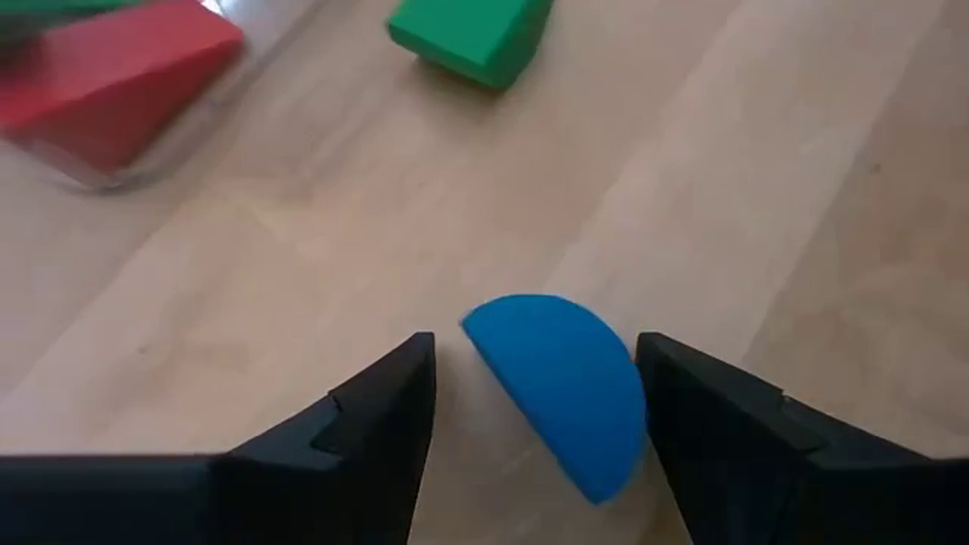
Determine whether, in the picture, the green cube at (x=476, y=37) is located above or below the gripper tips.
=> above
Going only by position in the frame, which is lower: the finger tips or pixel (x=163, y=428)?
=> pixel (x=163, y=428)
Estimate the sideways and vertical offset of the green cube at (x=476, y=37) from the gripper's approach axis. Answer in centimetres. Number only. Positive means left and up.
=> (1.3, 7.0)
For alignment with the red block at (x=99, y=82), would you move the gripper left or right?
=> left
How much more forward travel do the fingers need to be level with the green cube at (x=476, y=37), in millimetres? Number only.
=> 33
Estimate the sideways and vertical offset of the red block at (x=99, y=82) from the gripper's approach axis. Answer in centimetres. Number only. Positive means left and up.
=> (10.7, 6.0)
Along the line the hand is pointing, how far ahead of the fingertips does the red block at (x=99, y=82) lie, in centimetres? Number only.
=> 3.3
